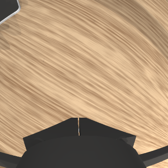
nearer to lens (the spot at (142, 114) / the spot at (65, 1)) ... The spot at (65, 1)
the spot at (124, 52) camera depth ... 21.4 centimetres
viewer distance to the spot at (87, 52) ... 20.9 centimetres
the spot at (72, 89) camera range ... 21.9 centimetres
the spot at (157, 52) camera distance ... 22.0 centimetres
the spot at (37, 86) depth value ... 21.4 centimetres
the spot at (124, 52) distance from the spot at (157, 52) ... 9.1 centimetres
